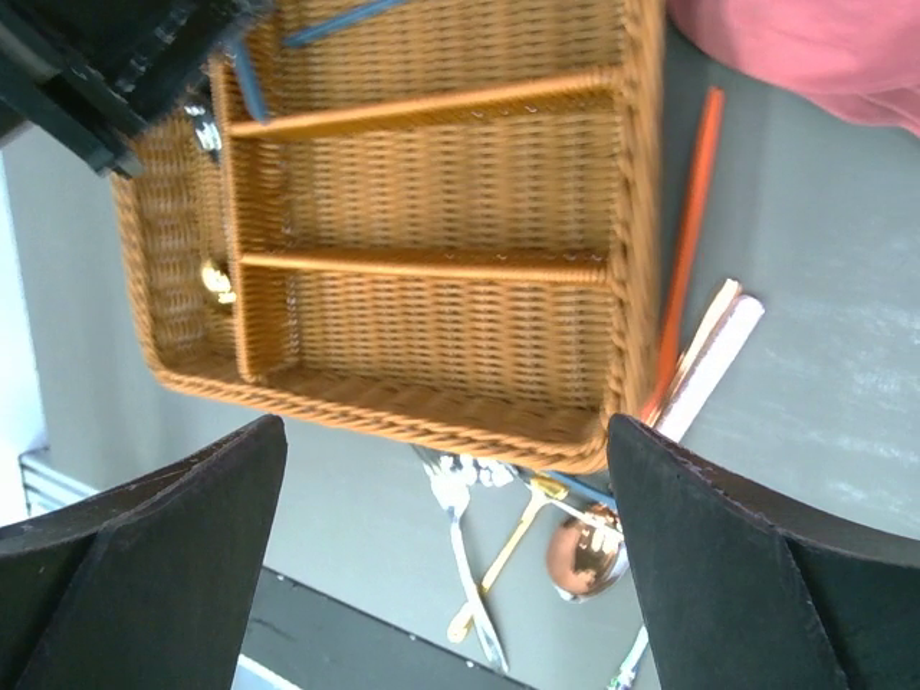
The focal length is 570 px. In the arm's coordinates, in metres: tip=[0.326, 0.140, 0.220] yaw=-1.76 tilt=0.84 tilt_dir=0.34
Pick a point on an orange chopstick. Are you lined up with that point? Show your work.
Orange chopstick: at (710, 122)
Going straight down, the gripper lands at: (623, 333)
Gap right in the image ~ 0.039 m
Gap up in the image ~ 0.110 m
Image right, in the arm's axes = (cos(yaw), sin(yaw)) = (cos(-1.76), sin(-1.76)) = (-0.188, -0.982)
Image up, in the arm's axes = (-sin(yaw), cos(yaw)) = (0.982, -0.188)
Move = gap right * image right + gap up * image up = 0.039 * (-0.188, -0.982) + 0.110 * (0.982, -0.188) = (0.101, -0.059) m
New position = tip + move = (0.326, 0.140) + (0.101, -0.059) = (0.427, 0.081) m
Distance to move = sqrt(0.101**2 + (-0.059)**2) = 0.117 m
Lined up (within 0.02 m)? 0.117 >= 0.02, so no
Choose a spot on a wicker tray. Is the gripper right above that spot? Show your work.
Wicker tray: at (436, 216)
Going straight down, the gripper lands at: (623, 333)
Gap right in the image ~ -0.121 m
Gap up in the image ~ 0.067 m
Image right, in the arm's axes = (cos(yaw), sin(yaw)) = (cos(-1.76), sin(-1.76)) = (-0.188, -0.982)
Image up, in the arm's axes = (-sin(yaw), cos(yaw)) = (0.982, -0.188)
Move = gap right * image right + gap up * image up = -0.121 * (-0.188, -0.982) + 0.067 * (0.982, -0.188) = (0.089, 0.106) m
New position = tip + move = (0.326, 0.140) + (0.089, 0.106) = (0.415, 0.246) m
Distance to move = sqrt(0.089**2 + 0.106**2) = 0.138 m
Lined up (within 0.02 m)? 0.138 >= 0.02, so no
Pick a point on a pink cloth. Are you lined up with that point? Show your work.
Pink cloth: at (848, 53)
Going straight down, the gripper lands at: (623, 333)
Gap right in the image ~ 0.092 m
Gap up in the image ~ 0.129 m
Image right, in the arm's axes = (cos(yaw), sin(yaw)) = (cos(-1.76), sin(-1.76)) = (-0.188, -0.982)
Image up, in the arm's axes = (-sin(yaw), cos(yaw)) = (0.982, -0.188)
Move = gap right * image right + gap up * image up = 0.092 * (-0.188, -0.982) + 0.129 * (0.982, -0.188) = (0.109, -0.115) m
New position = tip + move = (0.326, 0.140) + (0.109, -0.115) = (0.435, 0.025) m
Distance to move = sqrt(0.109**2 + (-0.115)**2) = 0.158 m
Lined up (within 0.02 m)? 0.158 >= 0.02, so no
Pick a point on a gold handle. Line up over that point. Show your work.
Gold handle: at (462, 621)
Going straight down, the gripper lands at: (623, 333)
Gap right in the image ~ -0.112 m
Gap up in the image ~ -0.234 m
Image right, in the arm's axes = (cos(yaw), sin(yaw)) = (cos(-1.76), sin(-1.76)) = (-0.188, -0.982)
Image up, in the arm's axes = (-sin(yaw), cos(yaw)) = (0.982, -0.188)
Move = gap right * image right + gap up * image up = -0.112 * (-0.188, -0.982) + (-0.234) * (0.982, -0.188) = (-0.209, 0.154) m
New position = tip + move = (0.326, 0.140) + (-0.209, 0.154) = (0.117, 0.294) m
Distance to move = sqrt((-0.209)**2 + 0.154**2) = 0.260 m
Lined up already (within 0.02 m)? 0.260 >= 0.02, so no
